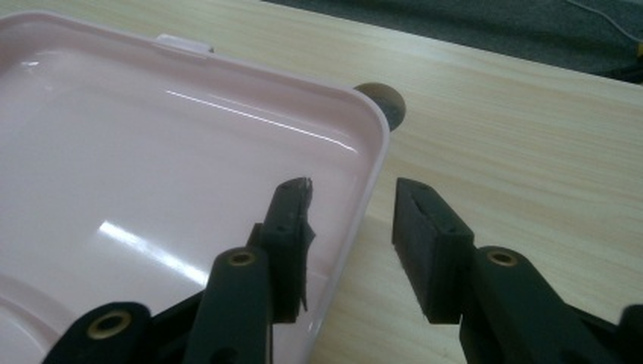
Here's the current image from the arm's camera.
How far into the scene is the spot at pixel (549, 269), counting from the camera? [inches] 7.9 in
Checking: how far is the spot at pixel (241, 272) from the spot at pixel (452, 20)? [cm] 130.3 cm
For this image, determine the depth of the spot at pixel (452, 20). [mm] 1134 mm
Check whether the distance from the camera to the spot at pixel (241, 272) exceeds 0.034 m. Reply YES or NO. YES
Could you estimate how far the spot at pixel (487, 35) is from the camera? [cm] 109.6 cm
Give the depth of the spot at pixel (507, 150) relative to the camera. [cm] 23.4 cm
